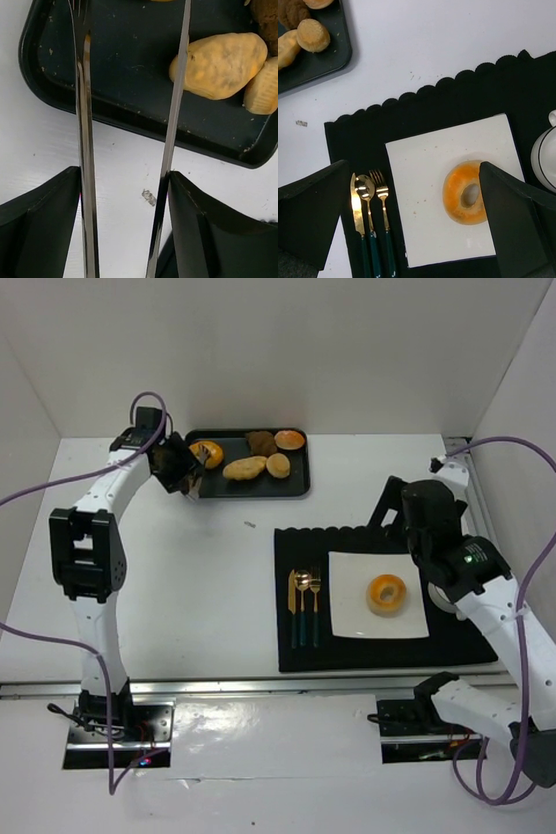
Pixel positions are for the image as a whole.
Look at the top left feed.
From the camera's viewpoint, the farther of the tray at <119, 80> and point <264, 58> is point <264, 58>.
From the camera's viewpoint, the farther of point <268, 92> and the roll at <218, 65> is point <268, 92>.
From the camera's viewpoint, the farther of point <40, 272> and point <118, 2> is point <118, 2>.
